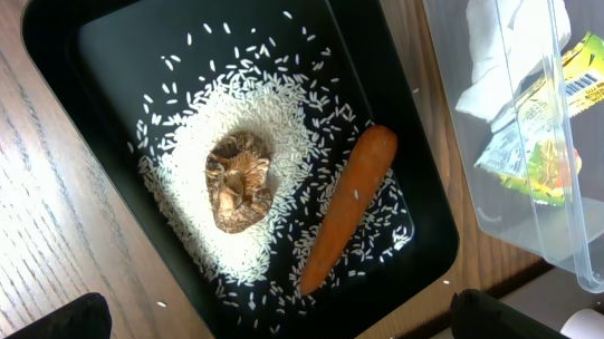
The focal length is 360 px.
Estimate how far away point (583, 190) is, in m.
0.336
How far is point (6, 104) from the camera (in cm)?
20.3
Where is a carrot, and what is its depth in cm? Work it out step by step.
Location: (366, 166)
Opposite edges: (300, 292), (387, 128)
Size in the image = √((387 − 300)² + (292 − 128)²) = 186 px
Real size ≈ 13.5 cm
Depth = focal length × real size ÷ size in the image = 360 × 13.5 ÷ 186 = 26.1 cm
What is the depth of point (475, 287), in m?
0.346
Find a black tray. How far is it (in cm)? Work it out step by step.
Location: (337, 3)
Opposite edges: (131, 208), (389, 39)
Size in the image = √((389 − 131)² + (208 − 39)²) = 308 px
Real size ≈ 19.6 cm
Depth = focal length × real size ÷ size in the image = 360 × 19.6 ÷ 308 = 22.9 cm
